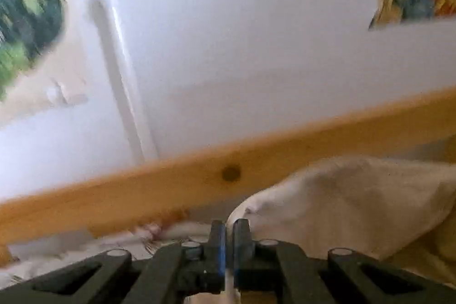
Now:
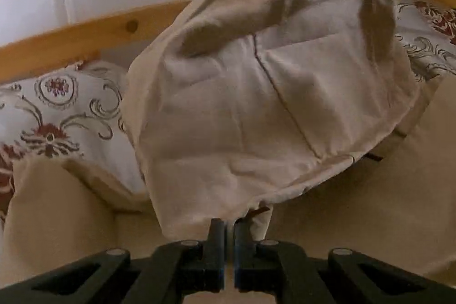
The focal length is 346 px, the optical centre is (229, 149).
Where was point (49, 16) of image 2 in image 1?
[115, 139]
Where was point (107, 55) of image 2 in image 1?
[195, 215]
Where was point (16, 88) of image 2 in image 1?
hidden
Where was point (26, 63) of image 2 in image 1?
[81, 217]
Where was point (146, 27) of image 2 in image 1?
[254, 175]
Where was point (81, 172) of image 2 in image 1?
out of view
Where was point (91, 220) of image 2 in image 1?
out of view
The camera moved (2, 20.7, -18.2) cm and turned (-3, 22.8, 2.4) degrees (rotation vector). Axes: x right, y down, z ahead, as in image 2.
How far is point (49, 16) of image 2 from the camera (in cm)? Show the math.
In image 1: (115, 139)
Lens distortion: too large to triangulate
Estimated depth: about 50.9 cm
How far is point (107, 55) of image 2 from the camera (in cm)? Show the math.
In image 1: (195, 215)
Lens distortion: too large to triangulate
Estimated depth: about 52.2 cm
